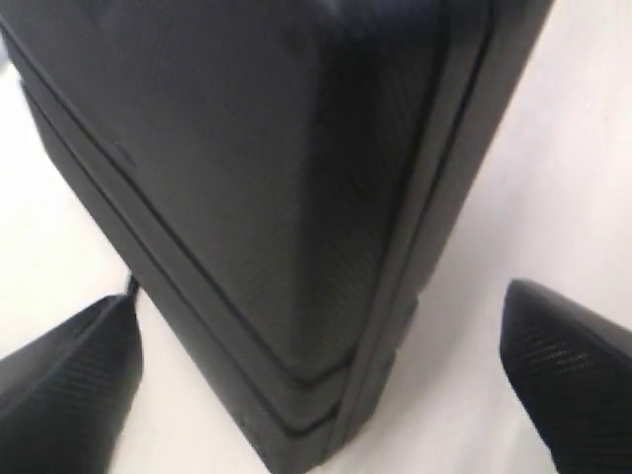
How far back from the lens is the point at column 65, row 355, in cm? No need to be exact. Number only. 9
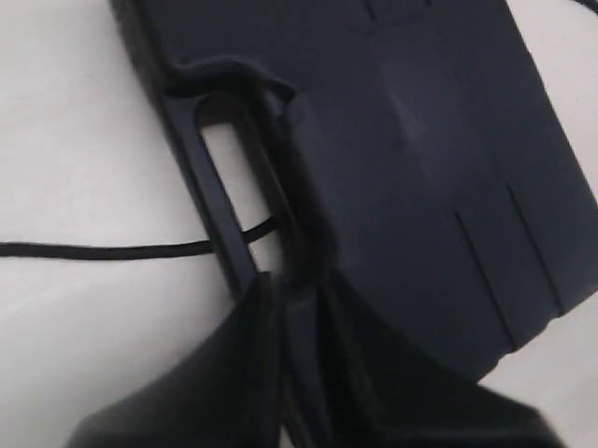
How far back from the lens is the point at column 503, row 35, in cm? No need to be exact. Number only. 26
